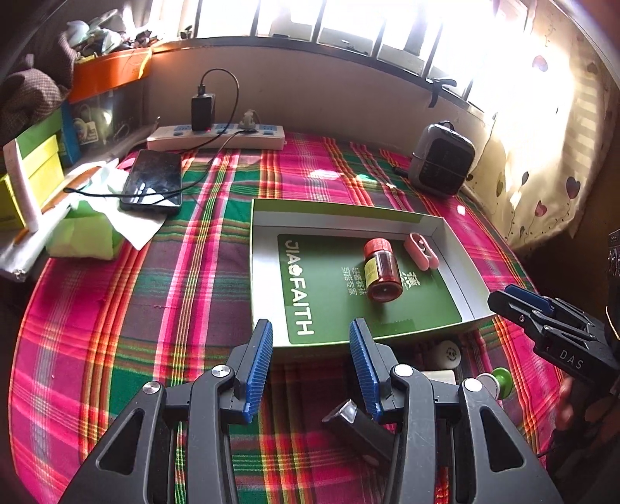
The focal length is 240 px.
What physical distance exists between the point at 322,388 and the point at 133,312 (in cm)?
16.1

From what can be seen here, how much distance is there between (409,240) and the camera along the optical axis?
0.857 ft

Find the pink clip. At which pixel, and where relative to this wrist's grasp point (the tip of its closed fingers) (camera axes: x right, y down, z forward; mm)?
(421, 250), offset (125, -49, 116)

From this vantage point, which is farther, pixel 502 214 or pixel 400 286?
pixel 502 214

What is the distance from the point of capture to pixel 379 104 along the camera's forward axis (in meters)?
0.459

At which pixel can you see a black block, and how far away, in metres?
(357, 427), 0.115 metres

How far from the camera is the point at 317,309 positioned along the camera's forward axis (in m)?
0.193

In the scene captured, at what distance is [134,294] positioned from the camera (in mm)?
164

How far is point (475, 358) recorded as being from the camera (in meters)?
0.187

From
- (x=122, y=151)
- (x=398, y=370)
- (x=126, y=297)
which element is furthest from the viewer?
(x=122, y=151)

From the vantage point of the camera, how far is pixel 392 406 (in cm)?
6.5

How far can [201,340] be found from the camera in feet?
0.512

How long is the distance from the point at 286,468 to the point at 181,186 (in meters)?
0.304

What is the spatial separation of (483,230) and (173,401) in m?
0.520

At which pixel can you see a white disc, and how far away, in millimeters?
(448, 353), 167 millimeters

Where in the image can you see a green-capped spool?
[502,380]

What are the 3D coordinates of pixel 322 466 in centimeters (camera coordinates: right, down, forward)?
(0.9, 13.2, 11.4)

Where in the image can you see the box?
(446,229)

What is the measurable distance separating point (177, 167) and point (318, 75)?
1.219 feet

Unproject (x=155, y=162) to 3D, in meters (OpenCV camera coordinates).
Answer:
(-0.216, -0.142, 0.263)

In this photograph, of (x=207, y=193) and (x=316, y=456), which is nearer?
(x=316, y=456)

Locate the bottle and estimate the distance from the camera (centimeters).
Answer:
(382, 271), 19.0 centimeters

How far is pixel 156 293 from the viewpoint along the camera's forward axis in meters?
0.171
